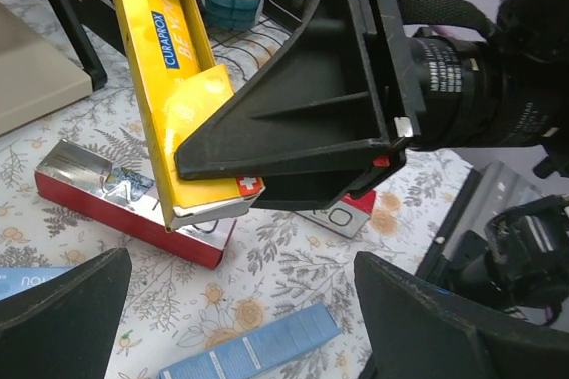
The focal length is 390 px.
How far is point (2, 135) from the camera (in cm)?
40.6
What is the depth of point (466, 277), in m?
0.428
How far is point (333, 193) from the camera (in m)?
0.200
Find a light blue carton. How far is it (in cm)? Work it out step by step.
Pixel: (202, 376)
Edge pixels: (230, 340), (249, 378)
Apparent span = sqrt((249 - 230)^2 + (378 - 340)^2) = 42 px
Actual span: about 3.2 cm
Distance = focal length * actual span / apparent span = 390 * 3.2 / 42 = 29.7 cm
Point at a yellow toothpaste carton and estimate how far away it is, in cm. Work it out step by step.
Pixel: (182, 86)
Edge pixels: (139, 101), (229, 80)
Apparent span = sqrt((229 - 139)^2 + (101 - 80)^2) = 92 px
Actual span: about 4.0 cm
Distance = focal length * actual span / apparent span = 390 * 4.0 / 92 = 17.0 cm
